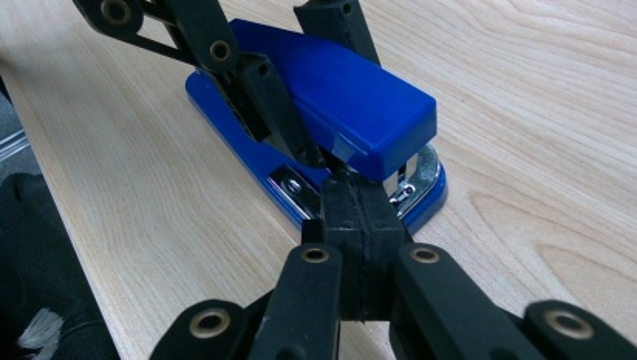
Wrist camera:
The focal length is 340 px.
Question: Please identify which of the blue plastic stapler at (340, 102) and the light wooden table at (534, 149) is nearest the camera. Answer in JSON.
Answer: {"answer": "blue plastic stapler"}

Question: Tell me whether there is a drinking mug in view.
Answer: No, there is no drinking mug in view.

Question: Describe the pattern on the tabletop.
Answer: The tabletop has a pale wood-grain pattern.

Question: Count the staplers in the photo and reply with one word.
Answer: One

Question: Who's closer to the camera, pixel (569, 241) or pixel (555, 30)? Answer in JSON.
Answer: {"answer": "pixel (569, 241)"}

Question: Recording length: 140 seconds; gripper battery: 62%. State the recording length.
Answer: The recording length is 140 seconds.

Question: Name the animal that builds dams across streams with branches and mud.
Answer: The beaver

